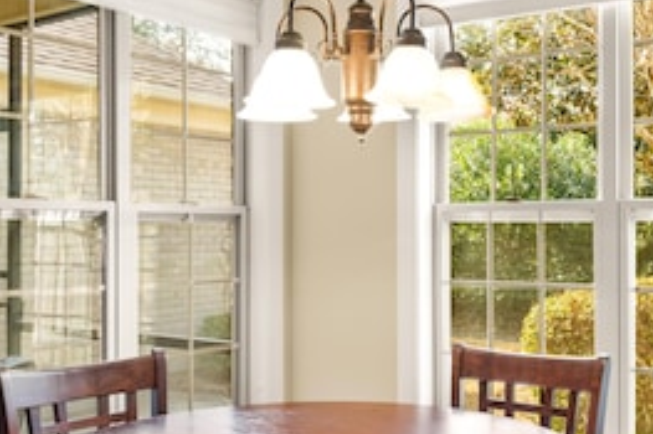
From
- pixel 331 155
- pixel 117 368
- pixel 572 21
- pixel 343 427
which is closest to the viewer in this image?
pixel 343 427

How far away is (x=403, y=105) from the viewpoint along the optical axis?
182 centimetres

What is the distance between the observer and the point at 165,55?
339 centimetres

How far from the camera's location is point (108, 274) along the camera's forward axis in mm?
3169

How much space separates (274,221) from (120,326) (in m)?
0.78

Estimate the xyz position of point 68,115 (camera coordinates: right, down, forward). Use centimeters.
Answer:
(-88, -35, 310)

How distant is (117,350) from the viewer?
125 inches

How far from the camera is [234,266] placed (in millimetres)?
3654

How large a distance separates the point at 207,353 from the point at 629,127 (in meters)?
1.84

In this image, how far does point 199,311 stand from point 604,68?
1.80 metres

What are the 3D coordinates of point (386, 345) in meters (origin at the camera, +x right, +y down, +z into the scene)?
(0.24, 0.50, 3.36)

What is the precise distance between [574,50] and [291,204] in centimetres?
133

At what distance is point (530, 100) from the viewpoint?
3102 millimetres

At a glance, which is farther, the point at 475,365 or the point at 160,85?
the point at 160,85

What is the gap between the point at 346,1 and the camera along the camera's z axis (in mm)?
3544

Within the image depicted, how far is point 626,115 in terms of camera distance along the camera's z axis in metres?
2.84

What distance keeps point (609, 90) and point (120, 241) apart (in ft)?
5.88

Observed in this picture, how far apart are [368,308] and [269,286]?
451mm

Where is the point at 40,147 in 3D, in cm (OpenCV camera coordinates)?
(-94, -23, 302)

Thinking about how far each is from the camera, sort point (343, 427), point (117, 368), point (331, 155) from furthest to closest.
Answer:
point (331, 155) > point (117, 368) > point (343, 427)

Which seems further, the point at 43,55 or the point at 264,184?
the point at 264,184

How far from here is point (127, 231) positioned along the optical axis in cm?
322

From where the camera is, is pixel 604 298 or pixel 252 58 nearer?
pixel 604 298
